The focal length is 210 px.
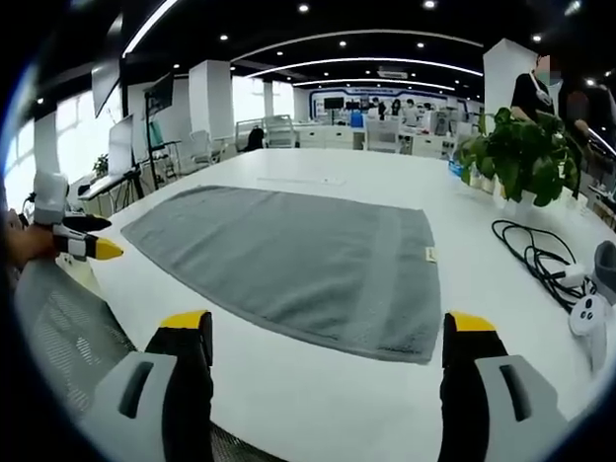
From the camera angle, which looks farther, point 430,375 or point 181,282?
point 181,282

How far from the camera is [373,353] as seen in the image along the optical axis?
0.169 m

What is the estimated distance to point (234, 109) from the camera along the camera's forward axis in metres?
4.778

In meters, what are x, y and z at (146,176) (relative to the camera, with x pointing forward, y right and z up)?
(1.698, -1.754, 0.561)

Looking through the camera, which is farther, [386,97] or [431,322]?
[386,97]

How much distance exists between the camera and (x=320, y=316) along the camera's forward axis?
21.6 centimetres

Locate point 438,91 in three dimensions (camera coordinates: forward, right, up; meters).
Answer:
(4.655, 4.185, 4.540)

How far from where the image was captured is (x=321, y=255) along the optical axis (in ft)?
1.016

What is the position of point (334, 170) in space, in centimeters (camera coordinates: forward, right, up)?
(71.4, 9.1, 21.5)

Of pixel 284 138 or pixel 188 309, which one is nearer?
pixel 188 309

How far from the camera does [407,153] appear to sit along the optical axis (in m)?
2.420

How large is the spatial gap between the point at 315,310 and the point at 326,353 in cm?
5.7

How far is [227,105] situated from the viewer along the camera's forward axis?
3.970 m

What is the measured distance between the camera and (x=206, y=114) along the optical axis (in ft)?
11.738

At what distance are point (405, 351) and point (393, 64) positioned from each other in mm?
6847

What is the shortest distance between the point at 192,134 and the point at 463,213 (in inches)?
158.08

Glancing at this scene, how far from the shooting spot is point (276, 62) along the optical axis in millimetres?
4416

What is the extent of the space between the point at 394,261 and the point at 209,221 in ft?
1.230

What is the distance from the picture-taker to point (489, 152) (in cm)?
35.3

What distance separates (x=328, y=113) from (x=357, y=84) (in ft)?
5.438

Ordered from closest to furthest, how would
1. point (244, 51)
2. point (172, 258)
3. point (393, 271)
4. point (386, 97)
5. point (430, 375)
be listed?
point (430, 375), point (393, 271), point (172, 258), point (244, 51), point (386, 97)

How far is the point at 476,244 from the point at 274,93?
283.53 inches

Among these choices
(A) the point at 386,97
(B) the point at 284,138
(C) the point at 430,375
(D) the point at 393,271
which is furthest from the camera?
(A) the point at 386,97
